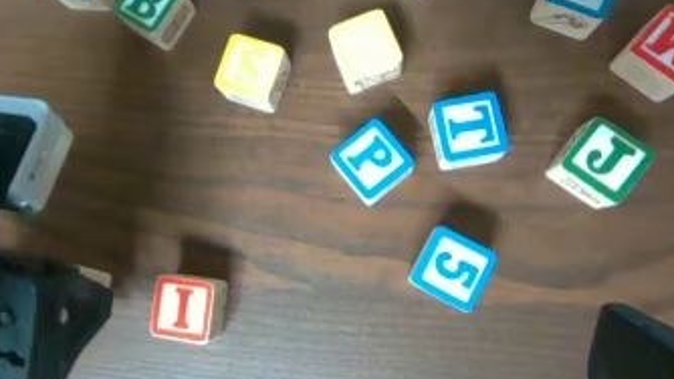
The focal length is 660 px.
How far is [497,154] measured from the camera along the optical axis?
1.053ft

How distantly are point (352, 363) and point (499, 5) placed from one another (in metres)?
0.203

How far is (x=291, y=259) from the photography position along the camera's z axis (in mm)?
351

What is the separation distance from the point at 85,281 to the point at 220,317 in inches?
3.14

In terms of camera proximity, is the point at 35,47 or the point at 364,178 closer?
the point at 364,178

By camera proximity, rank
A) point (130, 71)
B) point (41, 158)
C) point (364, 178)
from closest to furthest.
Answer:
1. point (41, 158)
2. point (364, 178)
3. point (130, 71)

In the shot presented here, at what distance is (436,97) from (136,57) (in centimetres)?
17.2

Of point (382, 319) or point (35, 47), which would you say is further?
point (35, 47)

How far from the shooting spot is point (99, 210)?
360 millimetres

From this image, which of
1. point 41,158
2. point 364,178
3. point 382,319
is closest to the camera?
point 41,158

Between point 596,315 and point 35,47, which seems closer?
point 596,315

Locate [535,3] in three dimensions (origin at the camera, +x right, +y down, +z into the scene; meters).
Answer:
(0.100, -0.096, 0.346)

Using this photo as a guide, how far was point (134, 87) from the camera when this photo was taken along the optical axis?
36.6 centimetres

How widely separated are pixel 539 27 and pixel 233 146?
6.85 inches

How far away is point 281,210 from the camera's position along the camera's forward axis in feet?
1.161

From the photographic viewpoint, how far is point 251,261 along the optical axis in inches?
13.86

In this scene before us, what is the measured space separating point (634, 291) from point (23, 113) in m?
0.289

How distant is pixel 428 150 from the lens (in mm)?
353

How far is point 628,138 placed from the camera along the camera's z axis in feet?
1.045

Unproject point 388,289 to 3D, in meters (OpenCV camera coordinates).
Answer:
(0.025, 0.050, 0.347)

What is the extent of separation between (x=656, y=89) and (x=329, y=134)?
0.520 ft

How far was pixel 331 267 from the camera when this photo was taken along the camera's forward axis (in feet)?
1.146

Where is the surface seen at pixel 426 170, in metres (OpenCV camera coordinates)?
(0.045, -0.010, 0.352)
